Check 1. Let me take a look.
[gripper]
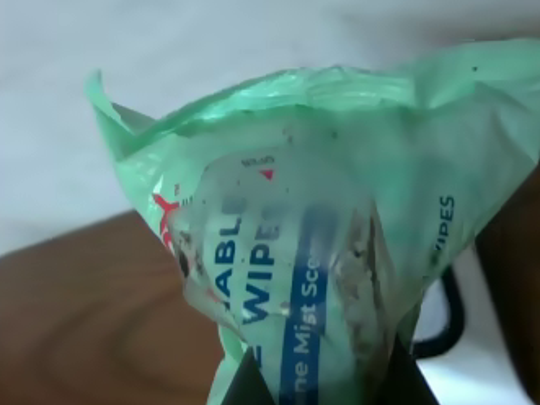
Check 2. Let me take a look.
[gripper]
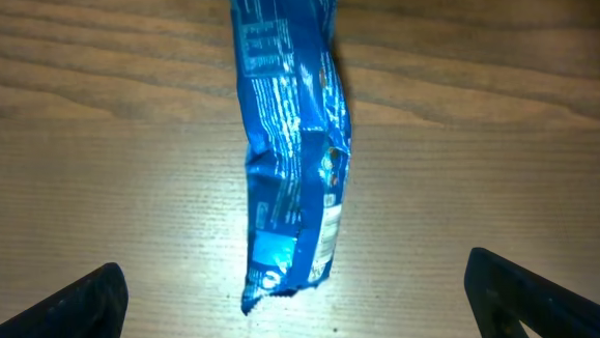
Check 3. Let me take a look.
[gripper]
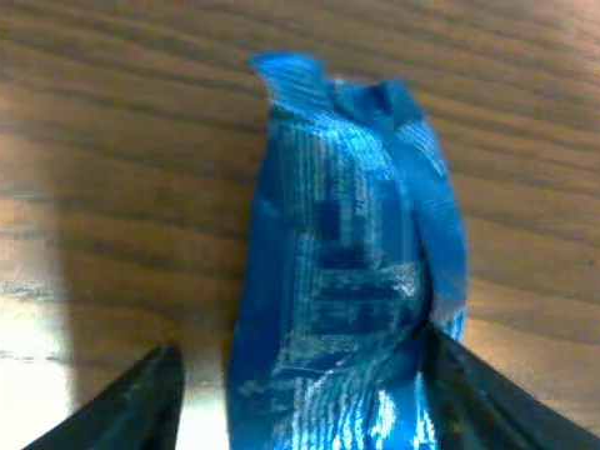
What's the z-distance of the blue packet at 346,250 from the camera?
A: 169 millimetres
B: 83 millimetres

B

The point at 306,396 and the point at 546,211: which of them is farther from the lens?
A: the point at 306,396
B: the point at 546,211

B

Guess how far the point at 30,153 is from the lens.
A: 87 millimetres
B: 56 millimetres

A

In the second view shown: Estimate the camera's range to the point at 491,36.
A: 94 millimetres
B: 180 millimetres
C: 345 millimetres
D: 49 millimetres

B

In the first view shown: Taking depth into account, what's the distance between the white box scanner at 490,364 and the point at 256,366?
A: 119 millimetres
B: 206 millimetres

A

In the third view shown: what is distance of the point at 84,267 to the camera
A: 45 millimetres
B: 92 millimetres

B

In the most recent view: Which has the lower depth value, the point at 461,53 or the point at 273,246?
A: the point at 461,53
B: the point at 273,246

B

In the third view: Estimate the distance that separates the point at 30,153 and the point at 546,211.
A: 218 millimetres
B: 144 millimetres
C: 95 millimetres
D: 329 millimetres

B

